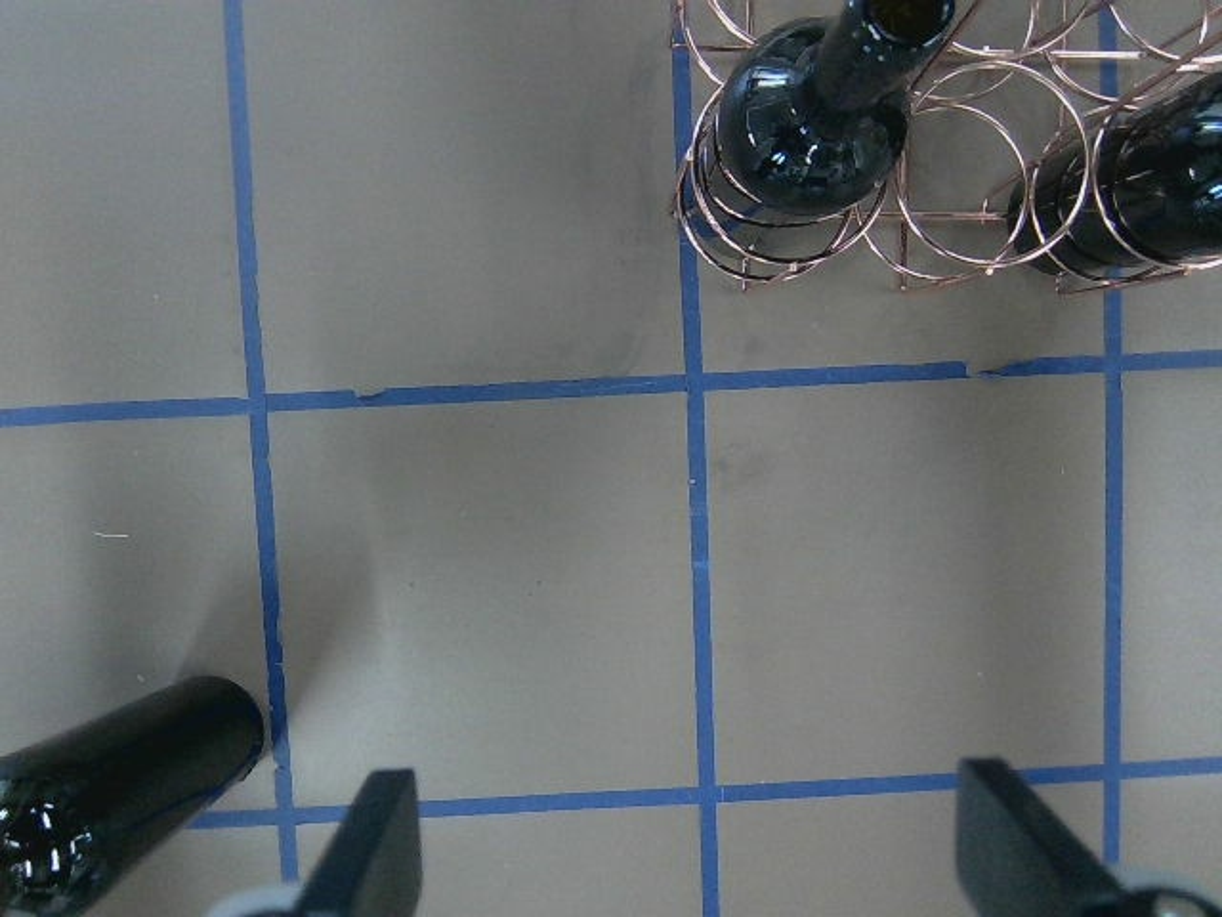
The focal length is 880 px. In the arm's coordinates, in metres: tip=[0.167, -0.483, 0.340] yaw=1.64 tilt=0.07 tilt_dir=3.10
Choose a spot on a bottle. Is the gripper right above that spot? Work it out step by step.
Bottle: at (96, 793)
Spot straight below the gripper: (634, 549)
Error right in the picture ≈ -0.223 m
Error up in the picture ≈ -0.077 m
Picture right, in the arm's axes = (cos(yaw), sin(yaw)) = (cos(1.64), sin(1.64)) = (-0.069, 0.998)
Picture up, in the arm's axes = (-sin(yaw), cos(yaw)) = (-0.998, -0.069)
Move = error right × picture right + error up × picture up = -0.223 × (-0.069, 0.998) + (-0.077) × (-0.998, -0.069) = (0.092, -0.217) m
New position = tip + move = (0.167, -0.483) + (0.092, -0.217) = (0.259, -0.700) m
Distance to move = √(0.092² + (-0.217)²) = 0.236 m
Lined up (within 0.02 m)? 0.236 ≥ 0.02, so no
